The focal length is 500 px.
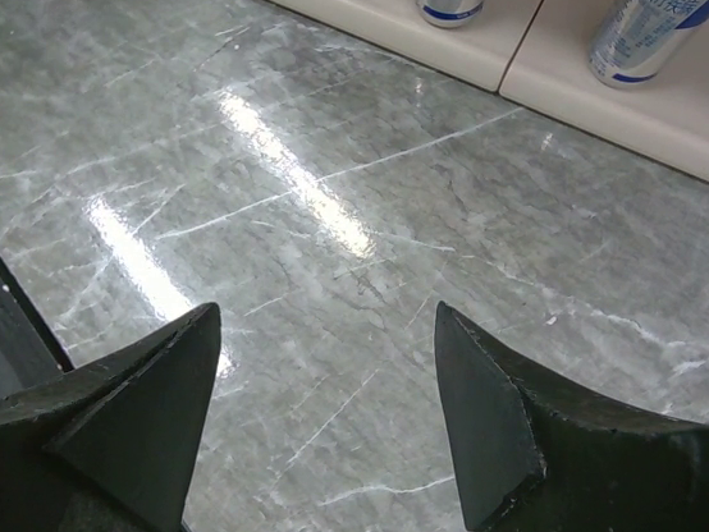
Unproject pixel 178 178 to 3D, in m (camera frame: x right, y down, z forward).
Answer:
(-0.139, -0.069, 0.392)

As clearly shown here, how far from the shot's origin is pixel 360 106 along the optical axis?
39.5 cm

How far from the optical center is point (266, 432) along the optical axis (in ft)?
1.14

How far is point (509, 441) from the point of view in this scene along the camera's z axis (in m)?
0.08

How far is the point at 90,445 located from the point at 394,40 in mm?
382

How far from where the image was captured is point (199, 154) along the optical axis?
39.6 cm

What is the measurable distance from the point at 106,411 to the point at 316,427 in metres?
0.28

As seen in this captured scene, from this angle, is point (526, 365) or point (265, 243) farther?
point (265, 243)

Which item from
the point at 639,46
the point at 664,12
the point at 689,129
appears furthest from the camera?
the point at 689,129

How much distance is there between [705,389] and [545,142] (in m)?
0.20

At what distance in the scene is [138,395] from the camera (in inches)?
3.62

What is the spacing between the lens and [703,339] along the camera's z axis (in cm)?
34.4

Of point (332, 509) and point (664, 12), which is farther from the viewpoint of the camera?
point (332, 509)

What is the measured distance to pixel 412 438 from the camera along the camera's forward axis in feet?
1.12

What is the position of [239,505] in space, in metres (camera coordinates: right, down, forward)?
(-0.077, 0.162, 0.340)

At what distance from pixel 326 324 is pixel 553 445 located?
0.30 m

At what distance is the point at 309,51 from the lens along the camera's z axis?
1.341ft

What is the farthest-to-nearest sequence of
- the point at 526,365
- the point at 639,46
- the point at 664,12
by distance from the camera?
the point at 639,46
the point at 664,12
the point at 526,365

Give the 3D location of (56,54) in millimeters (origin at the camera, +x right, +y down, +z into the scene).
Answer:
(-260, -185, 424)

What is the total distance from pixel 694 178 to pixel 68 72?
50.7 centimetres

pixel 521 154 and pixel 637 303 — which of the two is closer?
pixel 637 303

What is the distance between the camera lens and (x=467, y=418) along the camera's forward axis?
107mm

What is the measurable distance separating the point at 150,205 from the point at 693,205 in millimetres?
404
